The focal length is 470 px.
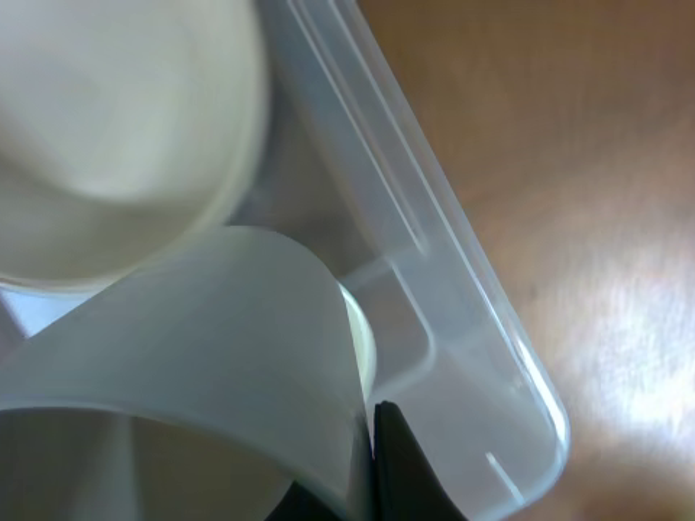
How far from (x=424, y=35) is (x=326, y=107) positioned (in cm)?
7.9

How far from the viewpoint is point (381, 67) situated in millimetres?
298

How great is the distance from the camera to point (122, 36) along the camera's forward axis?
286 mm

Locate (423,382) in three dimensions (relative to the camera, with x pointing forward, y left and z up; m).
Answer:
(0.310, -0.051, -0.081)

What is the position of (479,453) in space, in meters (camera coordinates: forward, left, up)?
(0.315, -0.091, -0.132)

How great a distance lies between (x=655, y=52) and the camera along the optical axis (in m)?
0.31

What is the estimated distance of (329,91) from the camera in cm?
29.7

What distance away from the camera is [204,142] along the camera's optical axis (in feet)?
0.95

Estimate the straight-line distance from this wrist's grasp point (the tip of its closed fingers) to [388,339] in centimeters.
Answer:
21.5

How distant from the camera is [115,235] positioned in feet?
0.93

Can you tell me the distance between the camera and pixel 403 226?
304mm

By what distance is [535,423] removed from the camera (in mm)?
316

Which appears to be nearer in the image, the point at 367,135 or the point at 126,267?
the point at 126,267

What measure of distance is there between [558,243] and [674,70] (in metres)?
0.14

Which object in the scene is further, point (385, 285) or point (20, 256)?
point (385, 285)

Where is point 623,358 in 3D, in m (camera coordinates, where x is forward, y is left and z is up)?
(0.317, -0.192, -0.068)

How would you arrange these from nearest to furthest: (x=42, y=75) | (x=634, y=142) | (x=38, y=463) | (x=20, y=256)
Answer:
(x=38, y=463) < (x=20, y=256) < (x=42, y=75) < (x=634, y=142)

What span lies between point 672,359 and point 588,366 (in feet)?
0.21

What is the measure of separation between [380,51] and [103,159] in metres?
0.18

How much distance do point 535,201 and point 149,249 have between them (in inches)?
9.54

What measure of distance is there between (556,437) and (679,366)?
0.10 meters

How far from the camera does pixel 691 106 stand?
0.31 metres

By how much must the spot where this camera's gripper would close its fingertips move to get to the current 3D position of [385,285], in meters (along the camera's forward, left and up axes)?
(0.211, -0.021, 0.018)

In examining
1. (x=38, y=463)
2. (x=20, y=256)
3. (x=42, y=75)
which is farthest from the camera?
(x=42, y=75)

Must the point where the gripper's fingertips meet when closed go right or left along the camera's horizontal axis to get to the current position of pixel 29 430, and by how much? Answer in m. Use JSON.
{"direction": "left", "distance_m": 0.069}

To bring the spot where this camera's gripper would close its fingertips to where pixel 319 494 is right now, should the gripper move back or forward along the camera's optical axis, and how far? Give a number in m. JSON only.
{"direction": "back", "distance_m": 0.035}
